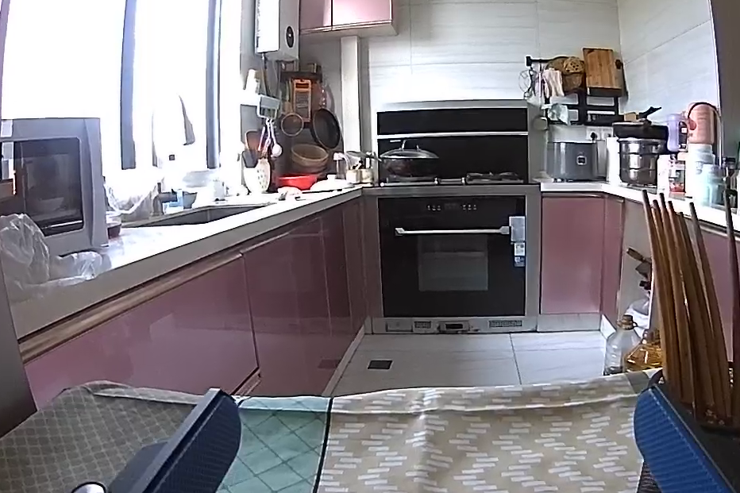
Would it be a mistake to say the oven at column 453, row 253 is farther from the camera than the chopsticks at column 687, row 301?
No.
After rotating the frame by 180°, which direction from the chopsticks at column 687, row 301, right or left, would you look to find the oven at column 453, row 253?
Right.
If a robot used the oven at column 453, row 253's position as its estimate of where the chopsticks at column 687, row 301 is, which way would that estimate be off in the image, left or right?
Left.
If the lens is focused on the chopsticks at column 687, row 301, should I tell the photographer to turn the focus farther or nearer to sharpen the oven at column 453, row 253?
Farther.
